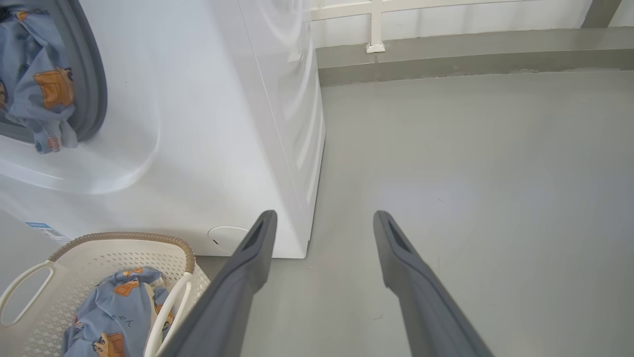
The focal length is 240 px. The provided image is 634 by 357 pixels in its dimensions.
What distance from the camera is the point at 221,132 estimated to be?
9.75 inches

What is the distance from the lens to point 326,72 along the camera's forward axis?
96.2 centimetres

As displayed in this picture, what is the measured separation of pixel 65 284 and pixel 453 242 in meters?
0.69

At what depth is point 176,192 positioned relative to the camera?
0.34 meters

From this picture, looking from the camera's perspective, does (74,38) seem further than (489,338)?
No

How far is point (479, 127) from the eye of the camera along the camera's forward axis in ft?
2.23

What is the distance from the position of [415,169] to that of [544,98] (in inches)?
21.28

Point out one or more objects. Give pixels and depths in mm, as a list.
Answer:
- low grey ledge (446,54): 899 mm

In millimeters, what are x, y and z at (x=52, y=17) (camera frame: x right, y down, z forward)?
(-227, -138, 194)

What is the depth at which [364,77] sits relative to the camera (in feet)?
3.15

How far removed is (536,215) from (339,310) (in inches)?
16.49

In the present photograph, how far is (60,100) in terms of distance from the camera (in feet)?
0.82

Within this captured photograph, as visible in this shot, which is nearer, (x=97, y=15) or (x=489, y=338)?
(x=97, y=15)

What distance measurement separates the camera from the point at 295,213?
1.269 ft

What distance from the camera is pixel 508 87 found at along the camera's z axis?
2.660 ft

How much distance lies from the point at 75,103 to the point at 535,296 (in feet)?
2.21

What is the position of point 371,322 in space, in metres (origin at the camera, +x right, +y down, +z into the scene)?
(0.087, 0.224, 0.378)

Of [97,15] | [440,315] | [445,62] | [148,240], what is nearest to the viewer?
[440,315]
